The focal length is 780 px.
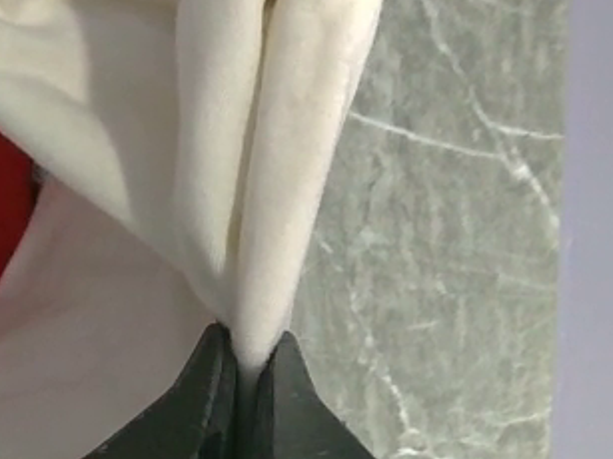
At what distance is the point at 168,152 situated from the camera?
0.157 metres

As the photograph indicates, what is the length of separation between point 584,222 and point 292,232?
498mm

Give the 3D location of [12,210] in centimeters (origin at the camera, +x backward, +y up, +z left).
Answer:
(-32.8, 0.8, 12.4)

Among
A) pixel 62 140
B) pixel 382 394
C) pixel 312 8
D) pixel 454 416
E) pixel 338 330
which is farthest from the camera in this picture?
pixel 454 416

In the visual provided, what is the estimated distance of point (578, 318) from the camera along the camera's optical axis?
0.606m

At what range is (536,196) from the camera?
1.898ft

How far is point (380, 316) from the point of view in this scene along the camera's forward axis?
517 millimetres

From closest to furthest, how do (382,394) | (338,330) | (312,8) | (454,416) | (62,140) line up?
1. (312,8)
2. (62,140)
3. (338,330)
4. (382,394)
5. (454,416)

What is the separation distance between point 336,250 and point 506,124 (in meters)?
0.159

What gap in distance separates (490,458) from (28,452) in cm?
48.7

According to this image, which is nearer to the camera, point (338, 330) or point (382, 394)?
point (338, 330)

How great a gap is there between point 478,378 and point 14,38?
0.495 metres

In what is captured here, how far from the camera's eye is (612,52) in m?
0.541

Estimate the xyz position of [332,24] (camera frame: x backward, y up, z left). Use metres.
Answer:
(-0.128, 0.033, -0.004)

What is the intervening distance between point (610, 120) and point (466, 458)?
10.63 inches

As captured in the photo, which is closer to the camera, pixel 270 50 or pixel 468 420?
pixel 270 50

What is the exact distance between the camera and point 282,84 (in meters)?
0.130

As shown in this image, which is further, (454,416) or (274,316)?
(454,416)

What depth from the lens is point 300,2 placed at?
0.127 meters

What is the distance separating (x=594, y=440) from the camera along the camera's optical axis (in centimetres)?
61.5

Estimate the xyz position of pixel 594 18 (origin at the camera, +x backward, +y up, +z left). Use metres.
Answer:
(-0.548, 0.146, -0.199)

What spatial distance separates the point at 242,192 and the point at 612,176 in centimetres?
48.0

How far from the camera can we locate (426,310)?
1.771 ft
